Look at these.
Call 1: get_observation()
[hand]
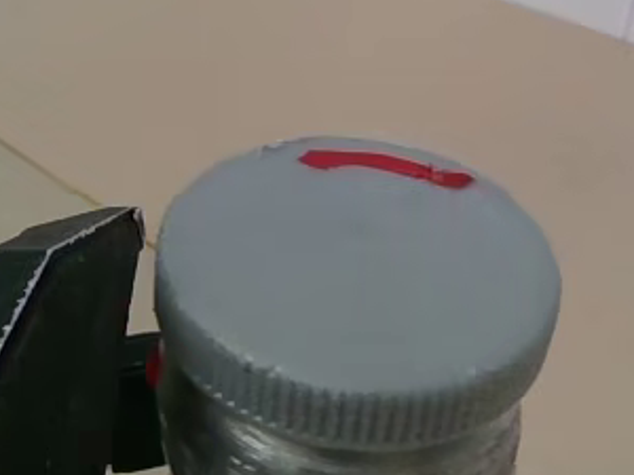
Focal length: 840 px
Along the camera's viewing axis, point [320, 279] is 8.4 centimeters out.
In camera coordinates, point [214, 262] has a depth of 8.6 centimeters.
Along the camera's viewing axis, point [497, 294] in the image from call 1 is 8.6 centimeters out.
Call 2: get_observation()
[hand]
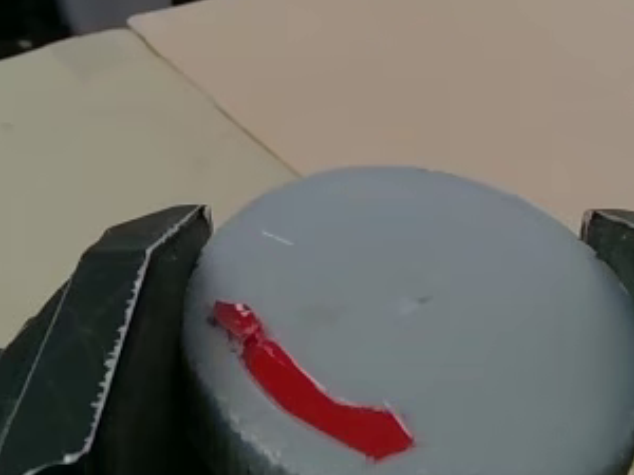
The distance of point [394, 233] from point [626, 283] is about 2.5 centimeters.
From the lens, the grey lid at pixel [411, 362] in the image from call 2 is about 7.6 centimeters away.
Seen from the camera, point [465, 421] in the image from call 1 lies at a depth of 7.8 centimeters.
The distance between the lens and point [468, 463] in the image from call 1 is 8.3 centimeters.
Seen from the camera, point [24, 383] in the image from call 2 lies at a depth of 6.4 centimeters.
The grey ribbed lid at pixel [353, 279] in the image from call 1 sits 8.4 centimeters from the camera.
